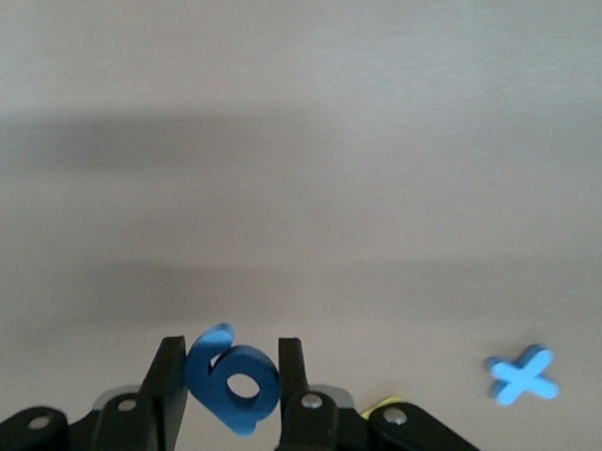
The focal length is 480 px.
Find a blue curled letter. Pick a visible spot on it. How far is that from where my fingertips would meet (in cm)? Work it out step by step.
Where the fingertips would meet: at (231, 361), depth ~ 16.4 cm
Blue curled letter: at (239, 413), depth ~ 14.6 cm
Forward = object depth - fingertip depth = 14.6 - 16.4 = -1.8 cm
Right of the fingertips ~ 0.4 cm
Down from the fingertips ~ 1.0 cm
Distance = sqrt(forward**2 + right**2 + down**2) = sqrt((-1.8)**2 + 0.4**2 + 1.0**2) = 2.1 cm
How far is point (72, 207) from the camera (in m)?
0.25
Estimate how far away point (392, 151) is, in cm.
24.0
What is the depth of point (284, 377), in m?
0.13
